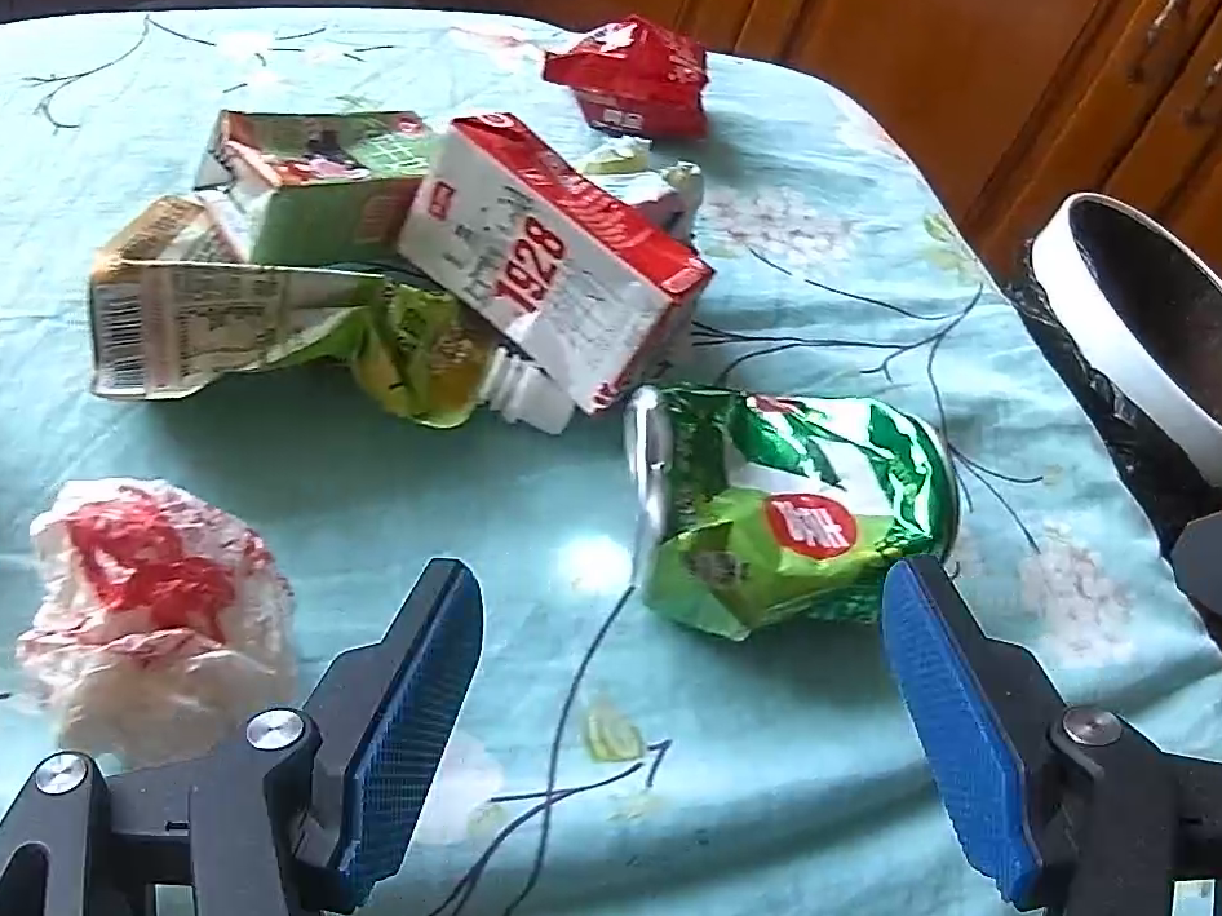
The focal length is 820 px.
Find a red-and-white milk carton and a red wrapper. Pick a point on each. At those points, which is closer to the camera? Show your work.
Red-and-white milk carton: at (548, 256), depth ≈ 23.0 cm
Red wrapper: at (628, 75), depth ≈ 35.5 cm
Comparison: 23.0 < 35.5
Answer: red-and-white milk carton
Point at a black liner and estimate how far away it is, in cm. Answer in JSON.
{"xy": [1173, 333], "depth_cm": 47.8}
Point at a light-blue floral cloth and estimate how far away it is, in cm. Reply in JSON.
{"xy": [439, 491], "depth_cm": 22.5}
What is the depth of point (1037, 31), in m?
0.706
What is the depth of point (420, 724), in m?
0.091
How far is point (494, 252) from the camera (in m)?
0.238
